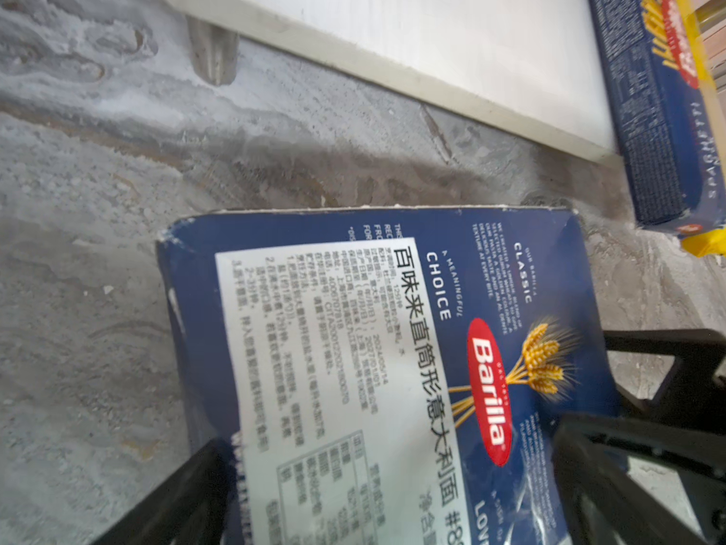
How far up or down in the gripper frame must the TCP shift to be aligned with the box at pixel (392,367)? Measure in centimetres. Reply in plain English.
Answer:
Move 1.5 centimetres up.
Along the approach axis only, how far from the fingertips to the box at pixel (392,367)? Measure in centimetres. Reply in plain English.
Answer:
Close to 1.4 centimetres.
